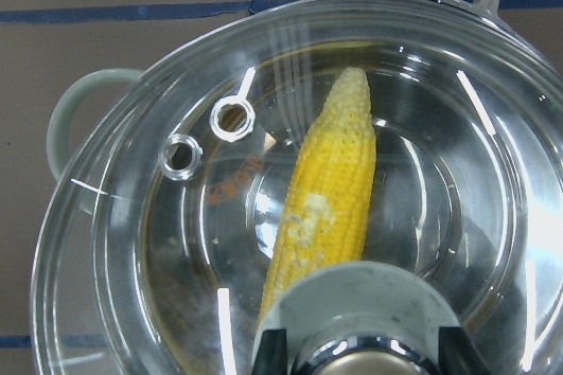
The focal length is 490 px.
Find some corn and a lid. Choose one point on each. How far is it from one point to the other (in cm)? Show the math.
Corn: at (324, 218), depth ≈ 25.5 cm
Lid: at (508, 198), depth ≈ 26.6 cm
Offset across the image ≈ 9.9 cm
Depth offset = 26.6 − 25.5 = 1.1 cm
Straight-line distance = √(offset across the image² + depth offset²) = √(9.9² + 1.1²) = 10.0 cm
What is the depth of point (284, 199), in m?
0.291
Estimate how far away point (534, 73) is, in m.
0.202
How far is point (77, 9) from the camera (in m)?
0.334
